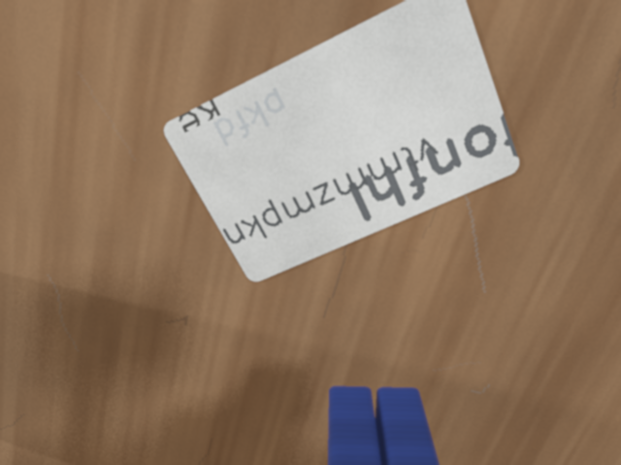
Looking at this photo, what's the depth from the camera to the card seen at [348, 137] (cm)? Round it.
~14 cm
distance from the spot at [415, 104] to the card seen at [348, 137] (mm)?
~20 mm
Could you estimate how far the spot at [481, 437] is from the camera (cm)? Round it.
~17 cm
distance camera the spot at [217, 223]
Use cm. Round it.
~15 cm
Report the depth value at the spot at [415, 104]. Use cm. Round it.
~13 cm
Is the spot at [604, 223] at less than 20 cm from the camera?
yes
